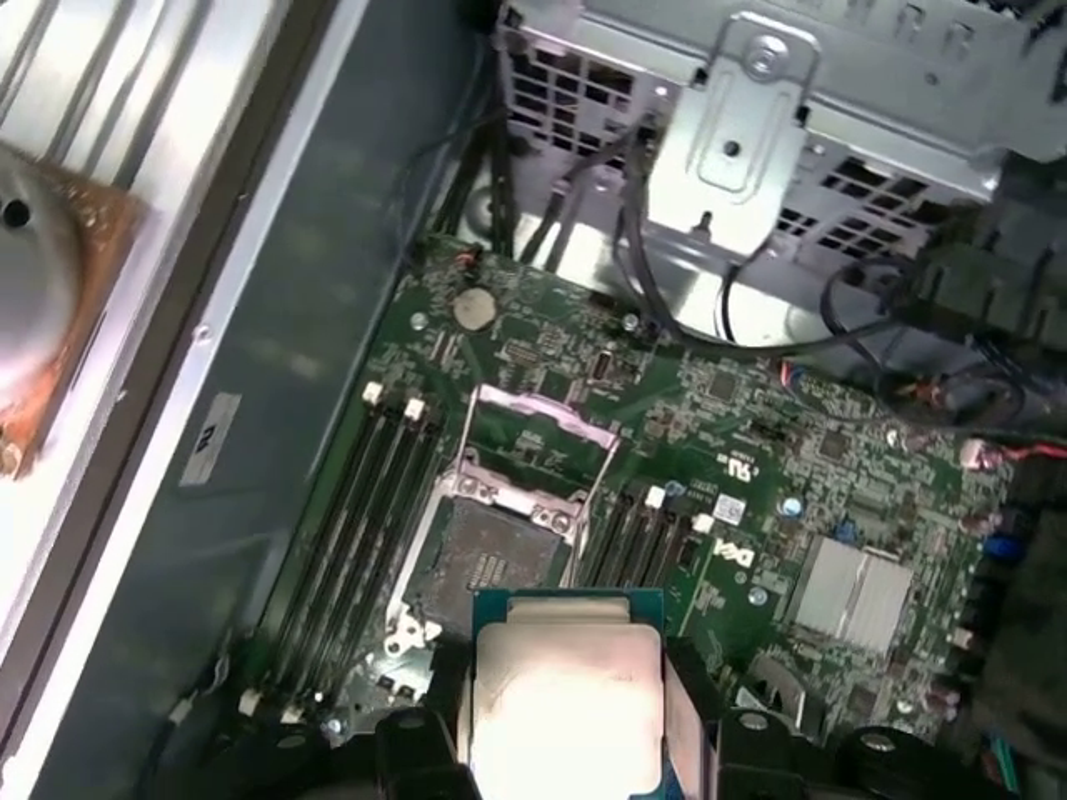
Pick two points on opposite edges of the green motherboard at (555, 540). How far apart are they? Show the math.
Actual span ≈ 29.7 cm
Endpoints: (328, 454), (927, 683)
Span in pixels = sqrt((927 - 328)^2 + (683 - 454)^2) = 641 px
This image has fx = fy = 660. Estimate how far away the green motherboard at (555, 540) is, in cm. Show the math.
Depth = focal length * actual span / span in pixels = 660 * 29.7 / 641 = 30.6 cm
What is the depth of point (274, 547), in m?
0.30
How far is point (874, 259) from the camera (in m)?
0.31
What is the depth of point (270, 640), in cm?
30.4
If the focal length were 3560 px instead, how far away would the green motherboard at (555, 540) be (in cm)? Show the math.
Depth = focal length * actual span / span in pixels = 3560 * 29.7 / 641 = 164.9 cm
